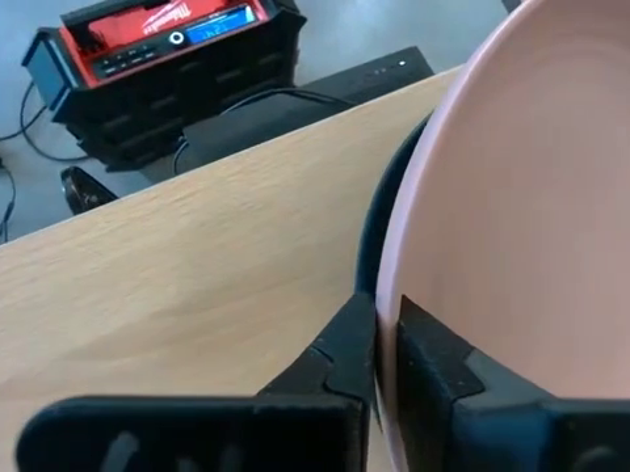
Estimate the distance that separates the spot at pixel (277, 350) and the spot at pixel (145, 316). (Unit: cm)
5.3
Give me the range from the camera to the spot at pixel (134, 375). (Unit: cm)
16.6
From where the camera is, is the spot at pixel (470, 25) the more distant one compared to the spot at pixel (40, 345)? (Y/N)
Y
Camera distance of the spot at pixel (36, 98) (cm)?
121.0
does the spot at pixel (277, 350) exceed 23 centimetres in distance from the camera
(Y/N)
N
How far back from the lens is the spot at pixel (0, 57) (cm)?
122.5
